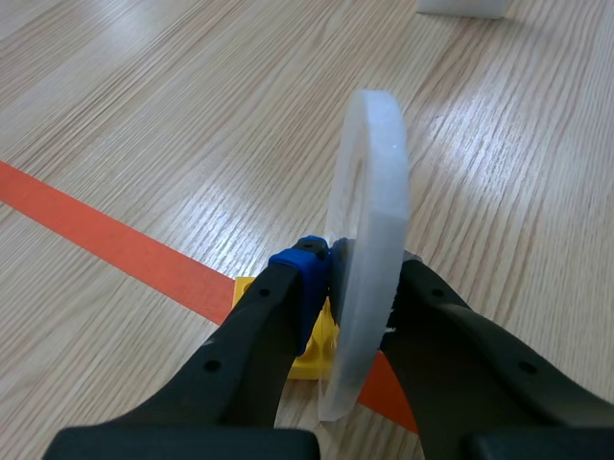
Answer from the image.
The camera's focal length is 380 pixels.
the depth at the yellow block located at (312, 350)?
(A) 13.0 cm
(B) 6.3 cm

(A)

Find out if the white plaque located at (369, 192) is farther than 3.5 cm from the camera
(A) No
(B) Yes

(B)

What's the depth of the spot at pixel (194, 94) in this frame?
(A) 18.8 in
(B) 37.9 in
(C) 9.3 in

(C)

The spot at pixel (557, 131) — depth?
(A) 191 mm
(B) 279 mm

(A)

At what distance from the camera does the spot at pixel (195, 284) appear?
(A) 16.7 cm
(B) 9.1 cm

(A)

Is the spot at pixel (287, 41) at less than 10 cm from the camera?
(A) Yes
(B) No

(B)

